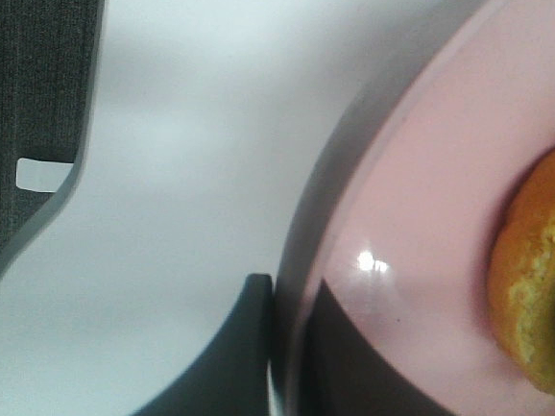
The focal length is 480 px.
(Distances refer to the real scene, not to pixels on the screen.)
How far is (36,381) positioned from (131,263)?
6.5 centimetres

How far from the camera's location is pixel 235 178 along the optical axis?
20.0 cm

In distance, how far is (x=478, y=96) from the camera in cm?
11.6

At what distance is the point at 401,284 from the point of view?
13.2 cm

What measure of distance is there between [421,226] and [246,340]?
0.210 feet

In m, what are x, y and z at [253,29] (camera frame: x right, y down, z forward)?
(-0.009, -0.065, 0.173)

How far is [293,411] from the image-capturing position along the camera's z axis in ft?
0.32

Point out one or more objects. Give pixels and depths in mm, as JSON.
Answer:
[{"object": "plate", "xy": [423, 192], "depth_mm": 125}, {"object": "burger", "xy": [539, 289], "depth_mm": 135}]

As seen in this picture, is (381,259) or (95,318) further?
(95,318)

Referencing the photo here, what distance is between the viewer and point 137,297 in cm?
20.7

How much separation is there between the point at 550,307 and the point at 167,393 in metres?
0.11

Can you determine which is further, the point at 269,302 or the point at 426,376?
the point at 426,376

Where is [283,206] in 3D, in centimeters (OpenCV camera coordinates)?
(0.3, -0.1, 21.7)

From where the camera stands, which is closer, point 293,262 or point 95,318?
point 293,262

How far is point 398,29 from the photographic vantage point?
19.8 centimetres

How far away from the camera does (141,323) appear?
8.43 inches

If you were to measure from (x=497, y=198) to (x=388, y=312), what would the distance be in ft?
0.15

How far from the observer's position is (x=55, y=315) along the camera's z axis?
0.645 feet
